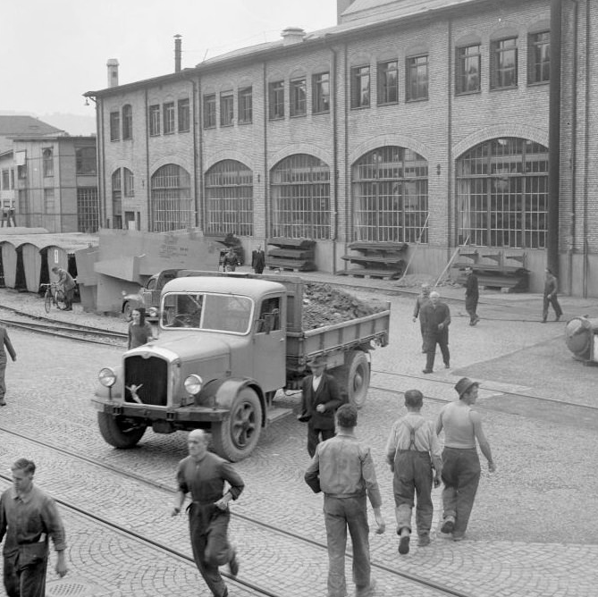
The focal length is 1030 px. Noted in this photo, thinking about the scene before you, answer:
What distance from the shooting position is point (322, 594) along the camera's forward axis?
8.87 m

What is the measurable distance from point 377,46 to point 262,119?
7.32 meters

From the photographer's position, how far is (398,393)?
18244mm

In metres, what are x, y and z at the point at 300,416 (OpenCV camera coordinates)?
(0.02, 1.51, 13.19)

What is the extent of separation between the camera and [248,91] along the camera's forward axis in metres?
46.9

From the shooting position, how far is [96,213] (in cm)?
6621

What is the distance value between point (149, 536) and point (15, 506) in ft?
9.26

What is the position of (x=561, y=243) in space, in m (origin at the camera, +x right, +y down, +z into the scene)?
(8.47, -1.77, 34.01)

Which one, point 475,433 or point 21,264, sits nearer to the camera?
point 475,433

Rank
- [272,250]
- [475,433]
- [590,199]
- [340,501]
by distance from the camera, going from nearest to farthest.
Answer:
1. [340,501]
2. [475,433]
3. [590,199]
4. [272,250]

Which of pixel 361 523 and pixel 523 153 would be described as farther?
pixel 523 153

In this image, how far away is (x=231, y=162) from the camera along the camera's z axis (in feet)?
158

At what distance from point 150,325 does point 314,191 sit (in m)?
25.6

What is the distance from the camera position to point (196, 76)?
49611 mm

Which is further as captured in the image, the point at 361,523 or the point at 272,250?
the point at 272,250

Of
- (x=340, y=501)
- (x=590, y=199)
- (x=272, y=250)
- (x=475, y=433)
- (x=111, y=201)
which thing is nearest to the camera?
(x=340, y=501)

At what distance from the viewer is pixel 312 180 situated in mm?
43630

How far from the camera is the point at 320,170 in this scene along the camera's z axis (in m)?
43.2

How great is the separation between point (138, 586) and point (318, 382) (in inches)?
166

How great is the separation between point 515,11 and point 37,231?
85.1ft

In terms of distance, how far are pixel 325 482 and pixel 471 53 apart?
99.7 feet

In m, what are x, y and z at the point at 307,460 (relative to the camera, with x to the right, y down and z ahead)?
(0.12, 2.13, 13.60)

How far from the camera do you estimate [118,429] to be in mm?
13793
